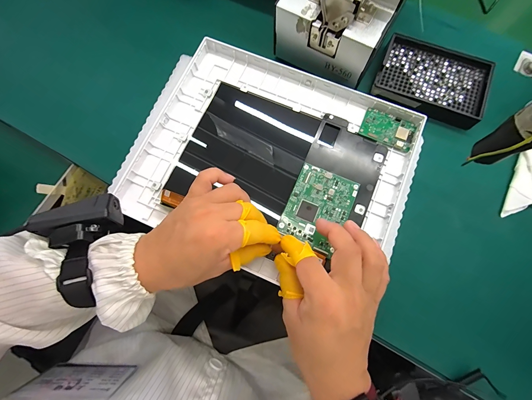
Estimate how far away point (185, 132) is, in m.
0.297
